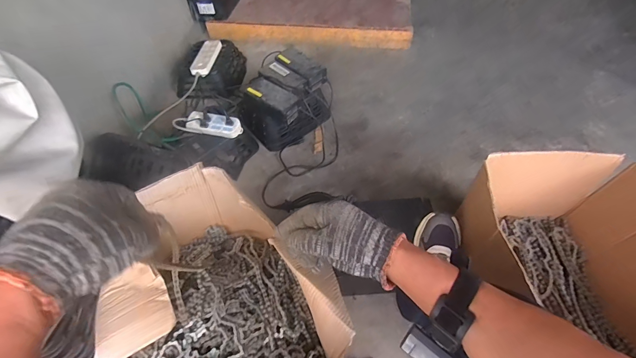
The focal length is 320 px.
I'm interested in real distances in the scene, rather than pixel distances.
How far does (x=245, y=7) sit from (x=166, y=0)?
0.38 metres

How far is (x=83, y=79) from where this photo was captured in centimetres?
101.3

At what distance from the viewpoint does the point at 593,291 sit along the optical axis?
0.74 m

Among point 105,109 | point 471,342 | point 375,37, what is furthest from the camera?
point 375,37

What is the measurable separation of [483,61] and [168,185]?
4.942 feet

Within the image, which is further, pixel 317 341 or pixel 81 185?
pixel 317 341

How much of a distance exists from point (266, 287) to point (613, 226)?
0.81 m

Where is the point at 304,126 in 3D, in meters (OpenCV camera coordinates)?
(-0.050, -0.197, 1.202)

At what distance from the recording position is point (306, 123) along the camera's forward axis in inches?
46.99

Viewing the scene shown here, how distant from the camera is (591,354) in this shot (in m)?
0.26

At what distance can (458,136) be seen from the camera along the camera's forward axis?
117.5cm

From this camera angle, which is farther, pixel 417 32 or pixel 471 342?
pixel 417 32

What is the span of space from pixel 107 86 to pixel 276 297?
3.035 feet

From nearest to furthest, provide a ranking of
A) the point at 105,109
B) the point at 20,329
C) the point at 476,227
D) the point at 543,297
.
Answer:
the point at 20,329, the point at 476,227, the point at 543,297, the point at 105,109

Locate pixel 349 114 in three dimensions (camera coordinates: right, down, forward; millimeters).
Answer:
(140, -290, 1436)

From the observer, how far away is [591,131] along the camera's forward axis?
120.0 cm

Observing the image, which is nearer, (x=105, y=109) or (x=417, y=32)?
(x=105, y=109)

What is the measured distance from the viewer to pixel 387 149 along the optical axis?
3.948ft

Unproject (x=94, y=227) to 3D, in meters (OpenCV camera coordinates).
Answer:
(-0.166, 0.036, 0.238)

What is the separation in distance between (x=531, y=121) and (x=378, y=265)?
4.099 feet

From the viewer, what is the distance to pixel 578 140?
3.936 ft

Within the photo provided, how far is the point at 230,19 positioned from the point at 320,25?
0.43 m

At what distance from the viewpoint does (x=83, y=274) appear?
22.6 cm
